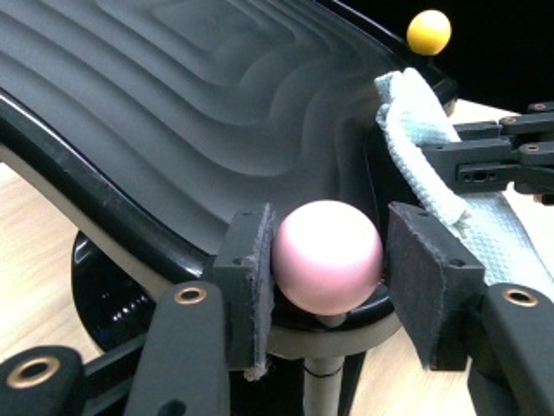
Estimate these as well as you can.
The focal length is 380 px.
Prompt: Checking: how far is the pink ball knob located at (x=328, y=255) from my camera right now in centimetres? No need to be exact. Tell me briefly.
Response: 9 centimetres from the camera.

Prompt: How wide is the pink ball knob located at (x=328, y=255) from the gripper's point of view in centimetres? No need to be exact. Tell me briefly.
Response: roughly 3 centimetres

